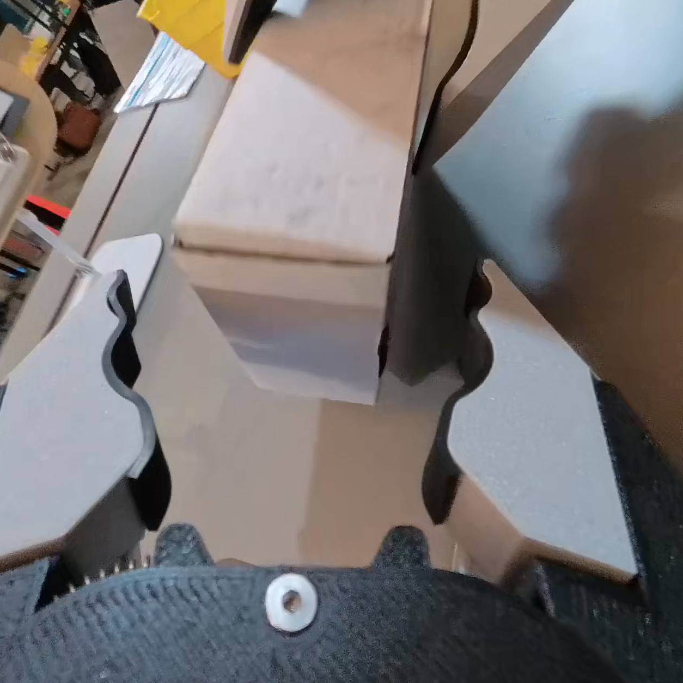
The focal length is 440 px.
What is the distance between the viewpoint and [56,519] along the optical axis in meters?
0.061

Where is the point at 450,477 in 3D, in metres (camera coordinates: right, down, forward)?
(0.017, 0.021, 0.074)

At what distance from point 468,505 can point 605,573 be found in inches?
0.70

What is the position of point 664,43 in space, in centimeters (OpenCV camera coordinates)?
(13.0, -12.3, 18.2)

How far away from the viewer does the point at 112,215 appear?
0.518 m

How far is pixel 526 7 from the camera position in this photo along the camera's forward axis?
10.7 cm

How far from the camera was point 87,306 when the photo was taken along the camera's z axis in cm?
10.1

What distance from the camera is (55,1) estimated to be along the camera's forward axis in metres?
3.449

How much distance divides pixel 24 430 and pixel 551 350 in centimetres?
10.4

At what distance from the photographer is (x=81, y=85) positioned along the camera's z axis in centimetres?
441.7

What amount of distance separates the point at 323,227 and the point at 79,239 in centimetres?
60.1

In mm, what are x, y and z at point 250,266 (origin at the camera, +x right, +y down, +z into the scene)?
(-21, -18, 99)

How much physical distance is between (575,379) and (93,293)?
4.40 inches

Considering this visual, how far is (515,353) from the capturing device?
3.85 inches

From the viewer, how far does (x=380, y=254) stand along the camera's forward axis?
9.2cm

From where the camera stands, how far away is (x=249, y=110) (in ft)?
0.362
